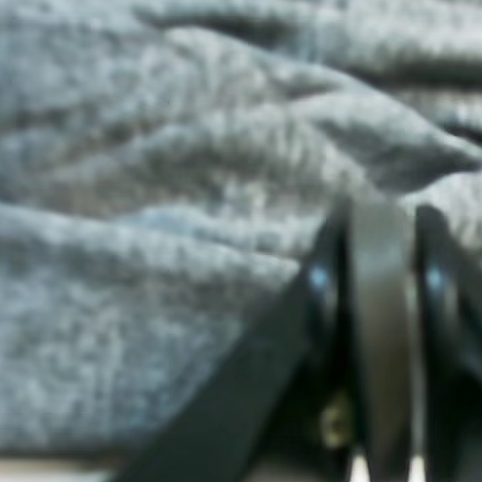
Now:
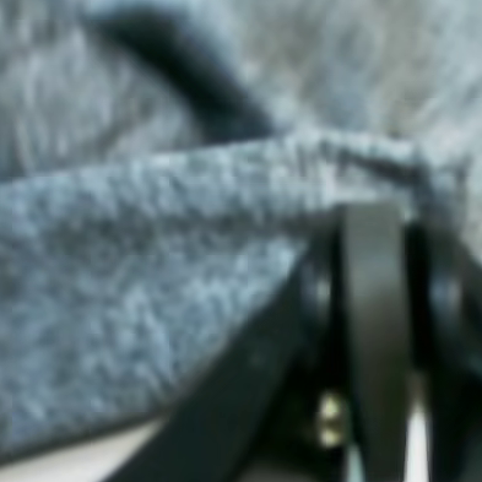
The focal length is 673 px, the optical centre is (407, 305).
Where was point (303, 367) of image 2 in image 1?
on the gripper
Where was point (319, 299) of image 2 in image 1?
on the gripper
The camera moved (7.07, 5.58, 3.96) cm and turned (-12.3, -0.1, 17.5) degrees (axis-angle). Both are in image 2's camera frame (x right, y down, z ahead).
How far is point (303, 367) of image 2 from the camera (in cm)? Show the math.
Same point in image 1: it moves with the camera, so can't triangulate
Estimated depth ≈ 8.6 cm
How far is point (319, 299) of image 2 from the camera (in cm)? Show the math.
Same point in image 1: it moves with the camera, so can't triangulate
Estimated depth ≈ 9.3 cm
